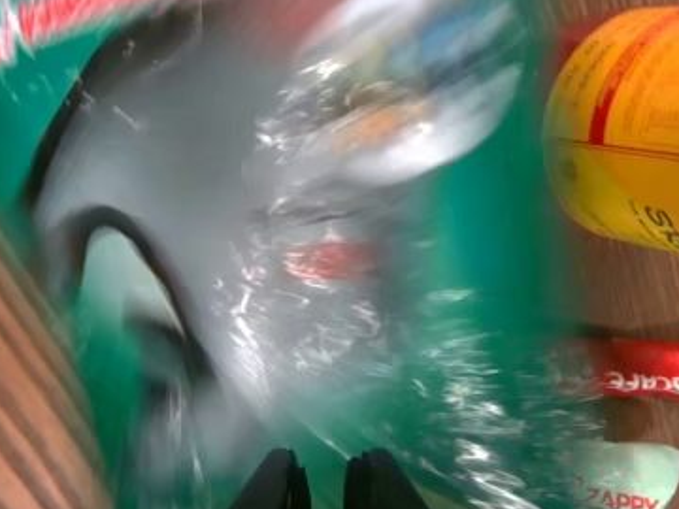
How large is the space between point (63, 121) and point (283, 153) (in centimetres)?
6.6

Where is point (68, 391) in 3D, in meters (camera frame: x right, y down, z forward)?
(-0.091, 0.046, 0.202)

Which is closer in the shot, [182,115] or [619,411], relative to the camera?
[182,115]

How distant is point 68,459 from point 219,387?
2.35 inches

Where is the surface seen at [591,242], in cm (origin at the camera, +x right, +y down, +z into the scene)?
(9.1, -0.4, 22.3)

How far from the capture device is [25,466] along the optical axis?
206mm

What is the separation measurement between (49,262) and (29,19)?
0.072 metres

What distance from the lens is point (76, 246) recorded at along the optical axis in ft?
0.624

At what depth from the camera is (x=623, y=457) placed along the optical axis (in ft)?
0.727

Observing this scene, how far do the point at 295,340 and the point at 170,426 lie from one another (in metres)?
0.052

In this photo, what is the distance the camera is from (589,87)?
5.82 inches

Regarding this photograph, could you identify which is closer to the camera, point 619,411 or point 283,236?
point 283,236

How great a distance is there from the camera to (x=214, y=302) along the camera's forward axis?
0.646 ft

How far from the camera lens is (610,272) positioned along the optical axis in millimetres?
227

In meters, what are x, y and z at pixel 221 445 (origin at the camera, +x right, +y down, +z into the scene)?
(-0.040, 0.066, 0.208)

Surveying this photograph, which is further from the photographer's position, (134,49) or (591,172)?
(134,49)

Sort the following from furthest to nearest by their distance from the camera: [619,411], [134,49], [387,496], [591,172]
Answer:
[619,411] → [134,49] → [591,172] → [387,496]

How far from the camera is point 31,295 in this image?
193 mm

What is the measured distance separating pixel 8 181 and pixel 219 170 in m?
0.064

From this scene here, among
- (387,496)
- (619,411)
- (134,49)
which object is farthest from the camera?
(619,411)

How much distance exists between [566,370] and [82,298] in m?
0.171

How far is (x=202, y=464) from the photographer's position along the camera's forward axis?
0.685ft

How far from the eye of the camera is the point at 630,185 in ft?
0.452
